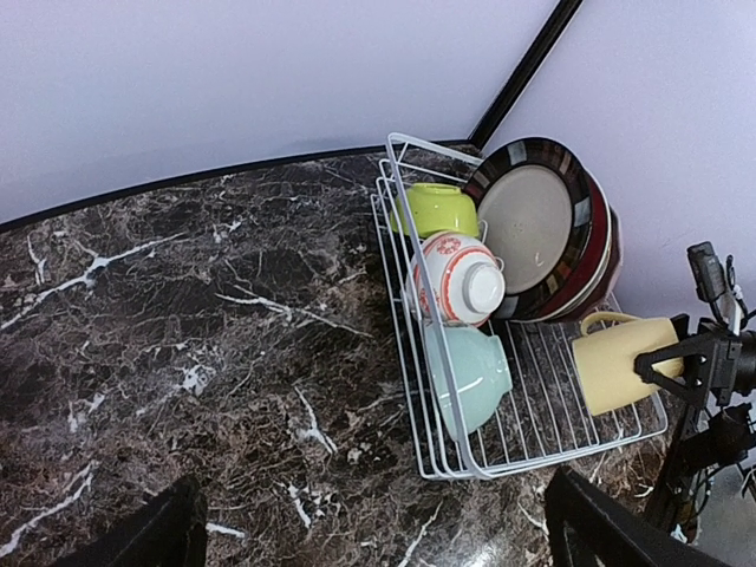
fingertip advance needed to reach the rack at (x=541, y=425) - 27.7 cm
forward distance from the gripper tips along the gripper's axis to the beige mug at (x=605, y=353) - 21.0 cm
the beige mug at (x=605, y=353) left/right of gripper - Right
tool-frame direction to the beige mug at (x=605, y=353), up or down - Down
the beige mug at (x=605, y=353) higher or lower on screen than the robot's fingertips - Higher
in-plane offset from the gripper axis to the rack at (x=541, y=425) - Right: 20.8 cm, then down: 25.1 cm
